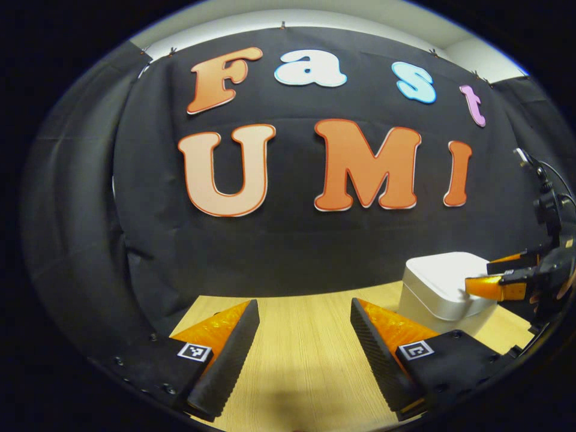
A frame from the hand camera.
Find the difference in distance from the camera, pixel (152, 196) versus the bin located at (442, 291). Use a full sentence. The additional distance from the camera to pixel (152, 196), beyond the bin located at (442, 291), is 29 centimetres.
Check whether the distance from the camera to pixel (274, 328) is below 21 centimetres. No
Tell me how far it is between the bin located at (442, 291) and pixel (196, 347). Use a full sentence. Measured point to point, the bin located at (442, 291) and pixel (196, 347) are 36 centimetres apart.
What distance is pixel (458, 200) from the camera at? Use a full sentence. Pixel (458, 200) lies at roughly 59 centimetres from the camera.
How much distance separates the camera from pixel (196, 347)? Use a full sentence. The photo places pixel (196, 347) at a depth of 7 centimetres.
